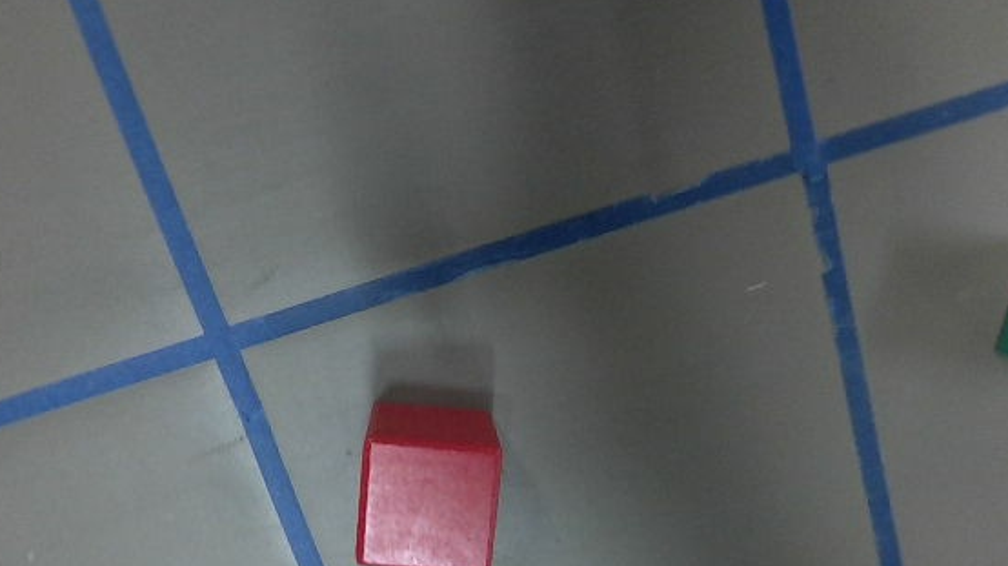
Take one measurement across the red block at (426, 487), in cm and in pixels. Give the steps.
Actual size ≈ 4.9 cm
Edge pixels: (362, 482), (496, 494)
Size in pixels = √((496 - 362)² + (494 - 482)²) = 135 px
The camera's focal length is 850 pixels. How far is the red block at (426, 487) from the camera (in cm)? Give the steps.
Depth = focal length × actual size / size in pixels = 850 × 4.9 / 135 = 30.9 cm
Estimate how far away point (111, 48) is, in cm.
30.3
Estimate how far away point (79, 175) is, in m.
0.32
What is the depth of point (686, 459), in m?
0.37
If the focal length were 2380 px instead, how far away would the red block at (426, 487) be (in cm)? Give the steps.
Depth = focal length × actual size / size in pixels = 2380 × 4.9 / 135 = 86.4 cm
